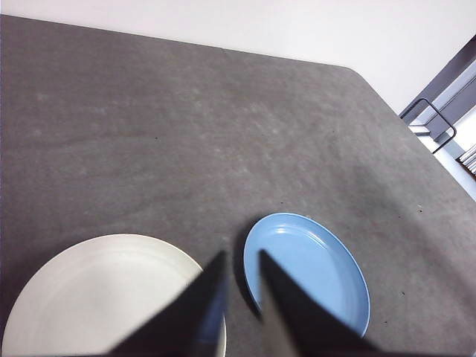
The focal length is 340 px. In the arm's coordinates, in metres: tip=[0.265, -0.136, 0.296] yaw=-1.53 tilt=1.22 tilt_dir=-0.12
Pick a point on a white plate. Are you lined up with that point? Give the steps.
White plate: pixel (104, 298)
Where the gripper would land if lowered vertically: below the picture
Gap right in the picture ≈ -0.047 m
Gap up in the picture ≈ 0.106 m
Picture right, in the arm's axes = (cos(yaw), sin(yaw)) = (cos(-1.53), sin(-1.53)) = (0.041, -0.999)
Picture up, in the arm's axes = (-sin(yaw), cos(yaw)) = (0.999, 0.041)
Move = gap right * picture right + gap up * picture up = -0.047 * (0.041, -0.999) + 0.106 * (0.999, 0.041) = (0.104, 0.051) m
Goal = tip + move = (0.265, -0.136) + (0.104, 0.051) = (0.369, -0.085) m
Distance to move = sqrt(0.104^2 + 0.051^2) = 0.116 m
Lined up (within 0.02 m)? 0.116 >= 0.02, so no
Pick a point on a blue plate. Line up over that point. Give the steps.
Blue plate: pixel (312, 272)
Where the gripper would land if lowered vertically: below the picture
Gap right in the picture ≈ 0.220 m
Gap up in the picture ≈ 0.202 m
Picture right, in the arm's axes = (cos(yaw), sin(yaw)) = (cos(-1.53), sin(-1.53)) = (0.041, -0.999)
Picture up, in the arm's axes = (-sin(yaw), cos(yaw)) = (0.999, 0.041)
Move = gap right * picture right + gap up * picture up = 0.220 * (0.041, -0.999) + 0.202 * (0.999, 0.041) = (0.211, -0.211) m
Goal = tip + move = (0.265, -0.136) + (0.211, -0.211) = (0.476, -0.347) m
Distance to move = sqrt(0.211^2 + (-0.211)^2) = 0.298 m
Lined up already (within 0.02 m)? 0.298 >= 0.02, so no
